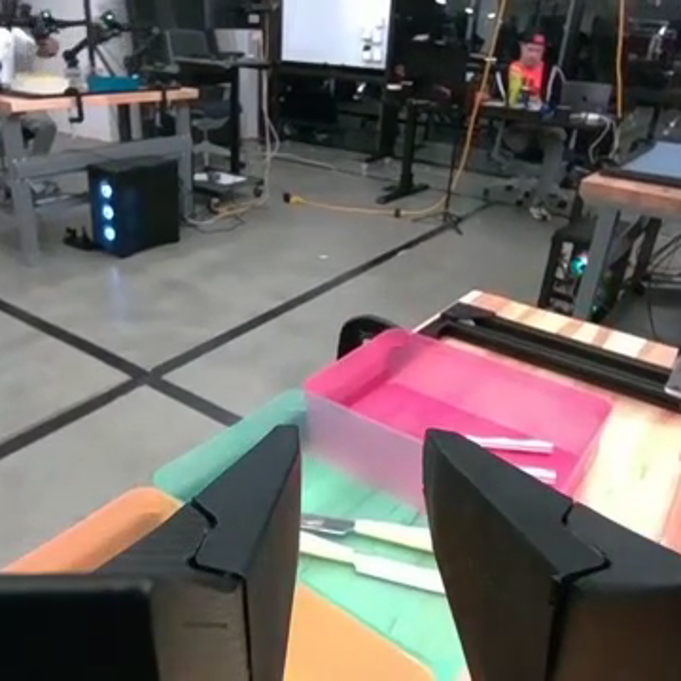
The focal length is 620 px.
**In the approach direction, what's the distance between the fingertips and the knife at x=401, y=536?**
The along-axis distance from the fingertips to the knife at x=401, y=536 works out to 0.318 m.

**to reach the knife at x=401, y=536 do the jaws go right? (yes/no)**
yes

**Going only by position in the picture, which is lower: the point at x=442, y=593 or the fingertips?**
The point at x=442, y=593 is lower in the picture.

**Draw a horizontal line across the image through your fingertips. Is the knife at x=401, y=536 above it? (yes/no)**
No.

